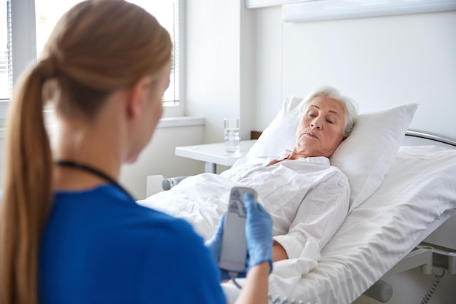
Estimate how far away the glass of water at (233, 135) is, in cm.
330.3
